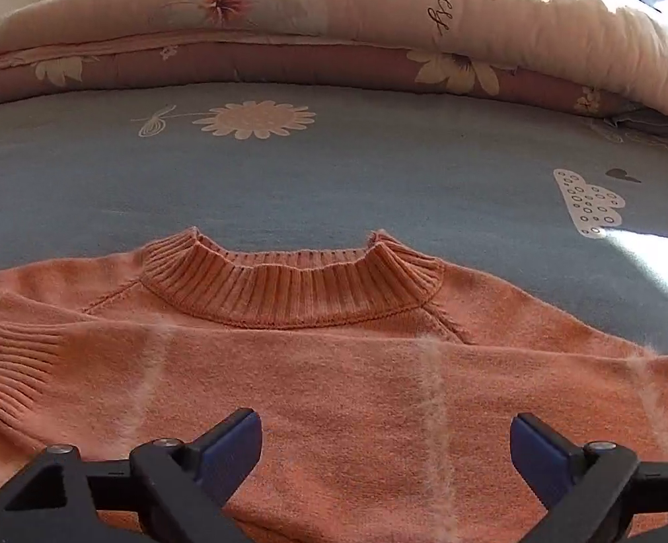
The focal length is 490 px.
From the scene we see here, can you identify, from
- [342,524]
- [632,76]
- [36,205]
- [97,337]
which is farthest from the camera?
[632,76]

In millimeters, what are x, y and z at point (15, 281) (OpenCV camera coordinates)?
(-241, 3, 315)

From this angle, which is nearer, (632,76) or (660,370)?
(660,370)

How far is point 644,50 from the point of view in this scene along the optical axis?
550mm

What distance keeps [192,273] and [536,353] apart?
8.30 inches

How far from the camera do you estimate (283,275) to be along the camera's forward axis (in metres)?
0.298

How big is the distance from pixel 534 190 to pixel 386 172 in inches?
5.50

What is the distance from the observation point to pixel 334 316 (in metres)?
0.280

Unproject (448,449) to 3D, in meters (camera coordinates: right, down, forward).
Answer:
(0.048, 0.076, 0.198)

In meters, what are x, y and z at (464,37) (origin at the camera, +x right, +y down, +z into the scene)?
(0.174, -0.332, 0.622)

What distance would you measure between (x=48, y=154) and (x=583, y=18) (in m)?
0.743

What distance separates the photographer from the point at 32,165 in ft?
1.705

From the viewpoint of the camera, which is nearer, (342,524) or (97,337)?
(342,524)

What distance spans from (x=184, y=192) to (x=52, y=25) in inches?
27.19

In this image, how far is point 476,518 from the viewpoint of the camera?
0.167 meters

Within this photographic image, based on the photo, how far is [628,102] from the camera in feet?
2.053

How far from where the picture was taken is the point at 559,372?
0.225 meters

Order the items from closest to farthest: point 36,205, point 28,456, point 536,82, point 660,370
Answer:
point 28,456 < point 660,370 < point 36,205 < point 536,82

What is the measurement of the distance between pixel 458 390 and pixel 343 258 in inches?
5.27

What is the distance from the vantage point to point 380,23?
2.096 ft

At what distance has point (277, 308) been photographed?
11.21 inches

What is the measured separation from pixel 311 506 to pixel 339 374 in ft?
0.236
